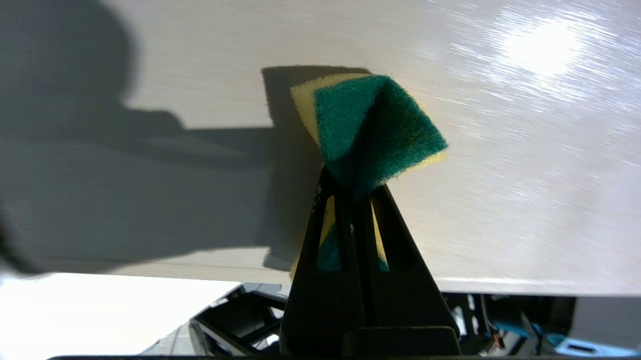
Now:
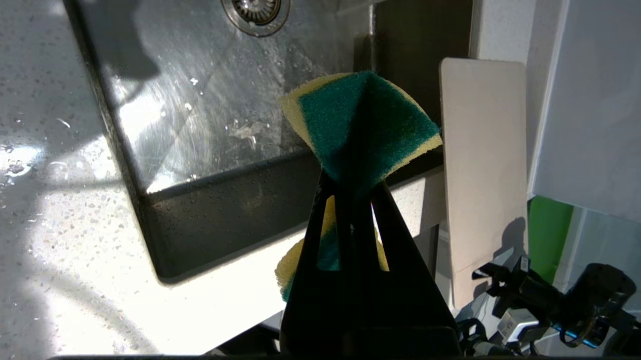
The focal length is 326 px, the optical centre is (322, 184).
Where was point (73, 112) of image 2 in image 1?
out of view
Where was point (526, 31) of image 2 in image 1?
out of view
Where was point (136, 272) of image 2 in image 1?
out of view
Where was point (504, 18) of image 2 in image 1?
out of view
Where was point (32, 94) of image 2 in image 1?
out of view
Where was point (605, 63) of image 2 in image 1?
out of view
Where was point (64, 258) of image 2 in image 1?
out of view
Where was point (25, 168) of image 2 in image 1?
out of view
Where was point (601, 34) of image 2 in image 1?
out of view
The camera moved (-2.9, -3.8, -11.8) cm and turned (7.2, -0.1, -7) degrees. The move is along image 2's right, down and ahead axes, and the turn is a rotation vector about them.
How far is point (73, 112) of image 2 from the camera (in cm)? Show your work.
In image 1: out of view, so can't triangulate
Estimated depth ≈ 22.9 cm
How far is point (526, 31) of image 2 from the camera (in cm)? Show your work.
In image 1: out of view, so can't triangulate
Estimated depth ≈ 54.3 cm
